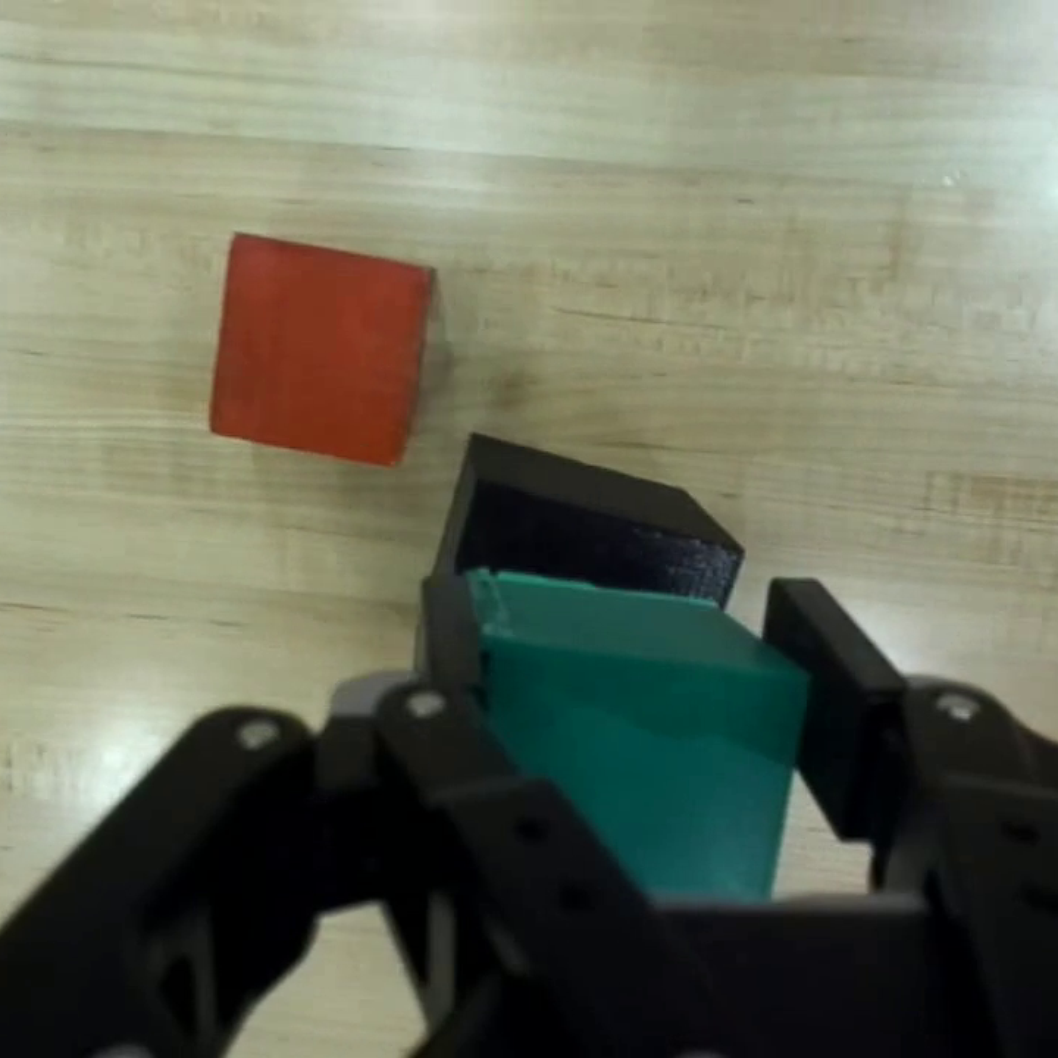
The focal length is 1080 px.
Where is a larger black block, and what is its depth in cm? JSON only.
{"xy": [565, 519], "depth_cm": 25.4}
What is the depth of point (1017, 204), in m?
0.297
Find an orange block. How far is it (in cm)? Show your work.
Location: (322, 306)
Endpoints: (301, 449), (336, 249)
Size in pixels = sqrt((336 - 301)^2 + (449 - 249)^2) = 203 px
Real size ≈ 5.0 cm
Distance from the camera = focal length * real size / size in pixels = 1080 * 5.0 / 203 = 26.6 cm
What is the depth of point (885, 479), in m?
0.317
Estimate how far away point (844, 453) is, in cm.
31.6
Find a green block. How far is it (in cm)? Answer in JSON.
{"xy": [642, 695], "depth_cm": 15.2}
